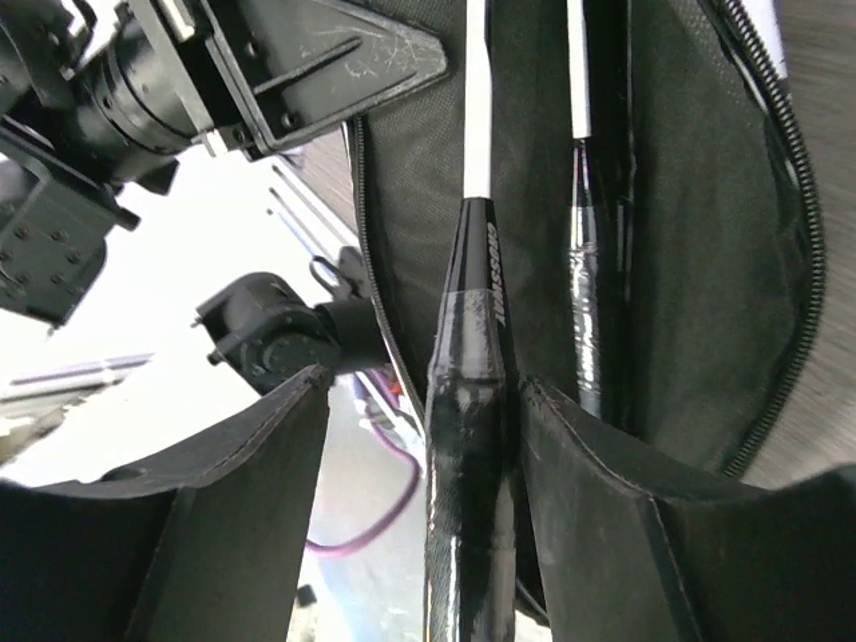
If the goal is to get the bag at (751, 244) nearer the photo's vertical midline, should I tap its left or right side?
Right.
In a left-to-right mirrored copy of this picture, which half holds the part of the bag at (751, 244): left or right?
Left.
